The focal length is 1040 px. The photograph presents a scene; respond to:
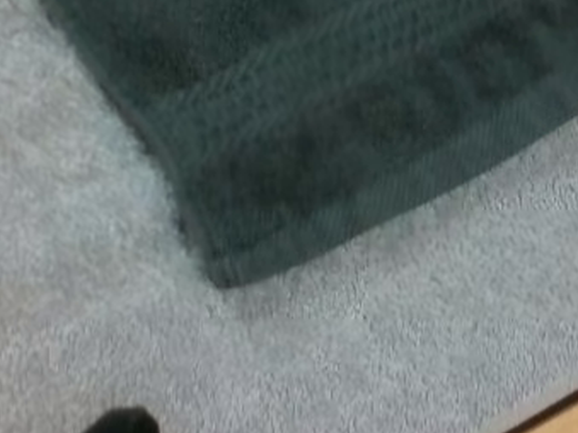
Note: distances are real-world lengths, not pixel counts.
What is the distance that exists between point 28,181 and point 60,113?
0.073 feet

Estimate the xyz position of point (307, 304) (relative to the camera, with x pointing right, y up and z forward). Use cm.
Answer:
(0.6, -2.7, 32.5)

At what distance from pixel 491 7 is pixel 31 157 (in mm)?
160

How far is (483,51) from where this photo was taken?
0.351 m

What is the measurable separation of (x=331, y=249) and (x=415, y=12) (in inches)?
3.41

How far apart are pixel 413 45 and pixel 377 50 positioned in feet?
0.043

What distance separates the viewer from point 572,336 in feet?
1.126

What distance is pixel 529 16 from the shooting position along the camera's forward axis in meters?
0.357

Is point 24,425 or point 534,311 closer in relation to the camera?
point 24,425

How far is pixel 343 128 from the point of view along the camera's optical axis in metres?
0.334

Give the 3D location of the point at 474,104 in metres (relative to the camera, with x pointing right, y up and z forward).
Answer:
(0.063, 0.038, 0.347)

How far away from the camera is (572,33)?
0.360 meters

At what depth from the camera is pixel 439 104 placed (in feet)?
1.129

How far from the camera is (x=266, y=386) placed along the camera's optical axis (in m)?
0.318

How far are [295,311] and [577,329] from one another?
98 mm

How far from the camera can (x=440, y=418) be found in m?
0.329

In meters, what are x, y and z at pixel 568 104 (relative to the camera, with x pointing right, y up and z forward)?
(0.097, 0.039, 0.355)

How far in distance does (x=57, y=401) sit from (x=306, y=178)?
0.098 meters

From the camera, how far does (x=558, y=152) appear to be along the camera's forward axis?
354mm

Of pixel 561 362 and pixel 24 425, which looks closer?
pixel 24 425
